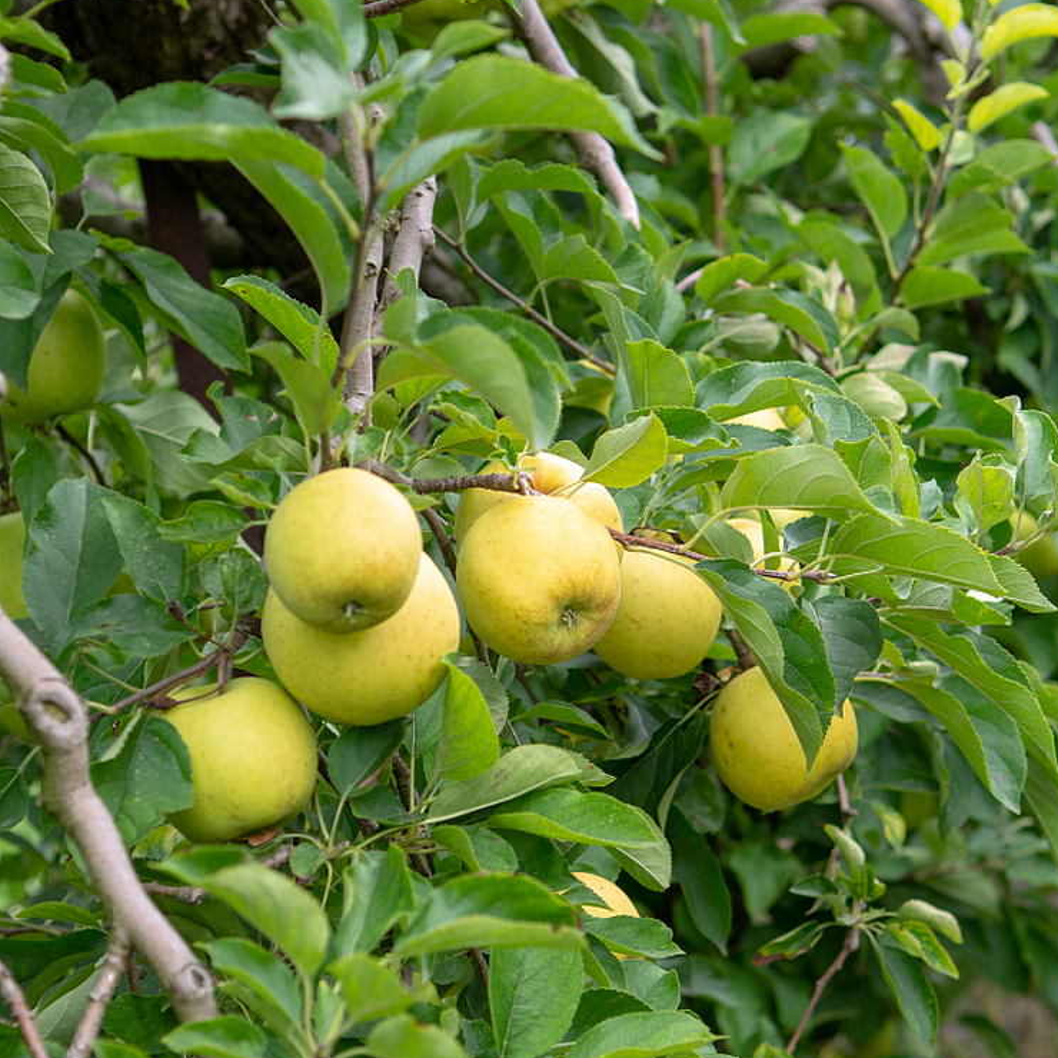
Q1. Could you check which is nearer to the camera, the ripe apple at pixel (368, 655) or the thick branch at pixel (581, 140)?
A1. The ripe apple

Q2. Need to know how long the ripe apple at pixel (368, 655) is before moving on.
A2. 73 mm

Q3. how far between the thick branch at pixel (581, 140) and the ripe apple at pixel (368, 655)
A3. 549 mm

